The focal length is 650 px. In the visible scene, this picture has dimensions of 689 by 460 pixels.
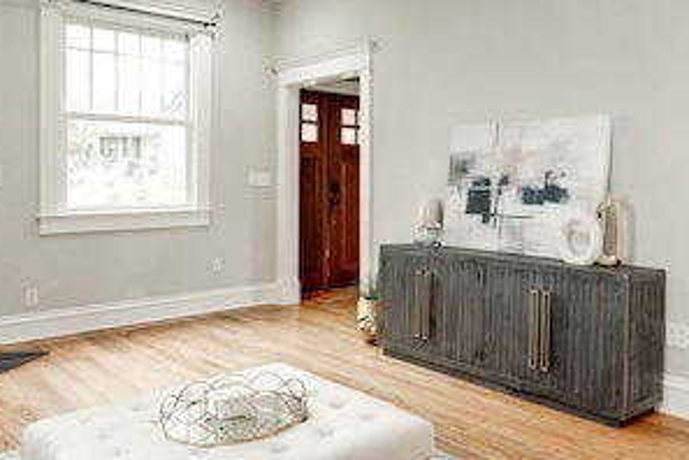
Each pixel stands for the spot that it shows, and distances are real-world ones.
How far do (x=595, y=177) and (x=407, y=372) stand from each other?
1.58 m

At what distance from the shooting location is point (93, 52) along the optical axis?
5.20 meters

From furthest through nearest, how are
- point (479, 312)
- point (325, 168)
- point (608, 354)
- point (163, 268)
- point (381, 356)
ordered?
point (325, 168), point (163, 268), point (381, 356), point (479, 312), point (608, 354)

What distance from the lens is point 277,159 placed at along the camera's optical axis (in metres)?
6.03

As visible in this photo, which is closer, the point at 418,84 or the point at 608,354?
the point at 608,354

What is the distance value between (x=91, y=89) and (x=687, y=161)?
4267 mm

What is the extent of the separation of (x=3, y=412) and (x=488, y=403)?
2381 mm

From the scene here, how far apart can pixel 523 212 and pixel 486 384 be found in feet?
3.17

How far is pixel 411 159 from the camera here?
4.58 m

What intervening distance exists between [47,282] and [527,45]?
12.3ft

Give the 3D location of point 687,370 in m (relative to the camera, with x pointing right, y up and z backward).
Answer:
(1.64, -0.67, -2.96)

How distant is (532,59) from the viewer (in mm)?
3618

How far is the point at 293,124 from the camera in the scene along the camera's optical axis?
5999 millimetres

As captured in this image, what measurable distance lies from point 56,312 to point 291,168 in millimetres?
2125

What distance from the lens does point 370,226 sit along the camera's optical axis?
504cm

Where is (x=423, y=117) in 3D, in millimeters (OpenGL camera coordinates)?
(563, 781, -4438)

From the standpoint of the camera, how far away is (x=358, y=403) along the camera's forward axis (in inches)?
81.9

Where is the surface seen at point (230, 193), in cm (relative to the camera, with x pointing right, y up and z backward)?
(-93, 33, -585)

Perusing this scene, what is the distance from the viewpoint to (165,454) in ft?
5.88

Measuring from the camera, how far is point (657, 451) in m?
2.65

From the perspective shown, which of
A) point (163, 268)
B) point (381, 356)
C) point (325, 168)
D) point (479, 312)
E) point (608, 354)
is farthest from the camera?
point (325, 168)

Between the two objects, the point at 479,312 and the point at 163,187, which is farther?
the point at 163,187
